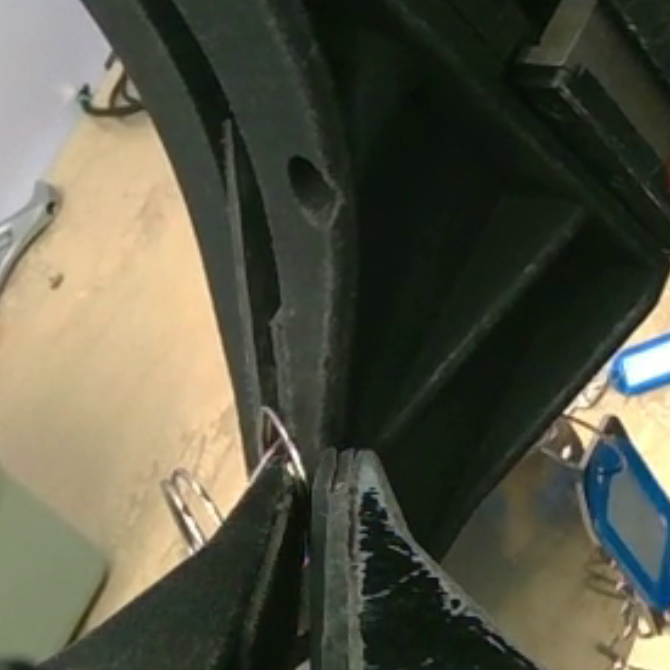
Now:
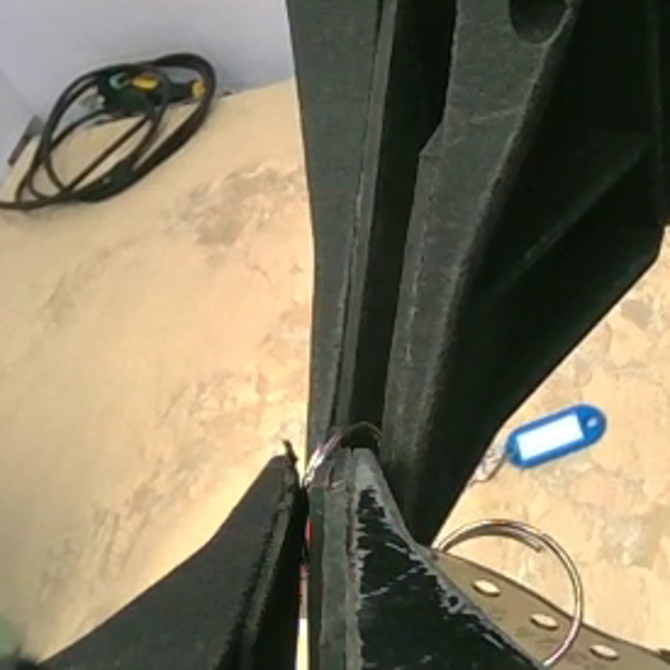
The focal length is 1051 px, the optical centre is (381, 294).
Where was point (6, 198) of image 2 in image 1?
[101, 104]
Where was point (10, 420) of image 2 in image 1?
[103, 336]
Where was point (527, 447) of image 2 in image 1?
[634, 371]
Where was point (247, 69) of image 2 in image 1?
out of view
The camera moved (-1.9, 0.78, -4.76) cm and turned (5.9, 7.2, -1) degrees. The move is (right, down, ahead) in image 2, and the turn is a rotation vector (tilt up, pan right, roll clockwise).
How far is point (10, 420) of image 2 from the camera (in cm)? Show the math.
Same point in image 1: (103, 336)
Lens distortion: small
Corrected for the turn = (103, 336) rotated by (-5.9, -7.2, 1) degrees = (-49, 443)
Parallax in x = -49 - 10 = -59 px
Pixels from centre = -49 - 381 = -430 px
Depth = (focal length * move right - pixels from centre * move ahead) / parallax = (1051 * (-1.9) - (-430) * (-4.76)) / (-59) = (-1996.9 - 2046.8) / (-59) = -4043.7 / (-59) = 68.5 cm
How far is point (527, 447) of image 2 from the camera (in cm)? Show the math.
Same point in image 1: (634, 371)
Lens distortion: small
Corrected for the turn = (634, 371) rotated by (-5.9, -7.2, 1) degrees = (498, 481)
Parallax in y = 481 - 447 = 34 px
Pixels from centre = 481 - 294 = 187 px
Depth = (focal length * move down - pixels from centre * move ahead) / parallax = (1051 * 0.78 - 187 * (-4.76)) / 34 = (819.78 - (-890.12)) / 34 = 1709.9 / 34 = 50.3 cm
